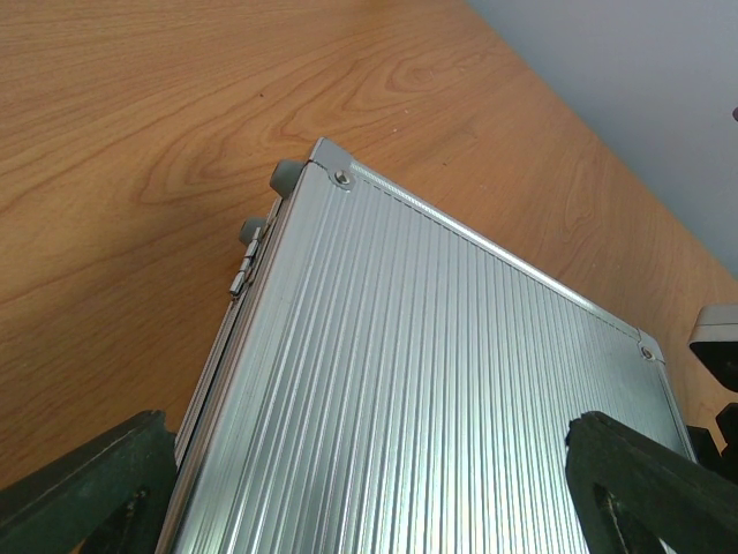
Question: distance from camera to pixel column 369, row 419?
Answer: 11.5 centimeters.

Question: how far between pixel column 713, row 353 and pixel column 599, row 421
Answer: 17.4 centimeters.

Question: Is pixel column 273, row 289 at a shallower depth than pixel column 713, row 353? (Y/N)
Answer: Y.

